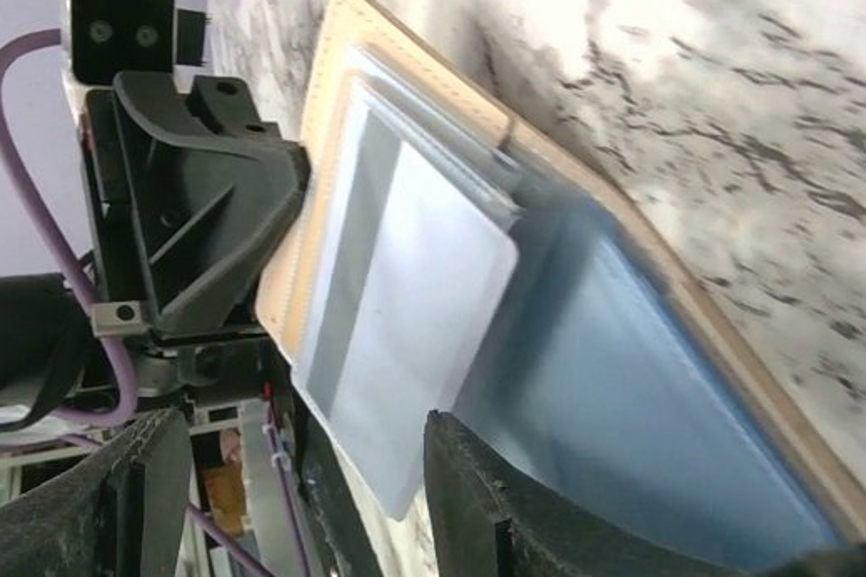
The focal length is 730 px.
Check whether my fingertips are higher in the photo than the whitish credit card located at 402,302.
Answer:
no
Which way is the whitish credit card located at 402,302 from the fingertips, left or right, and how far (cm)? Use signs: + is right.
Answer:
+2.1
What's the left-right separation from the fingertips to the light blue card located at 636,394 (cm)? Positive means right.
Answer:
+5.4
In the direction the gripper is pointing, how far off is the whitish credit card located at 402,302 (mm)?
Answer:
22
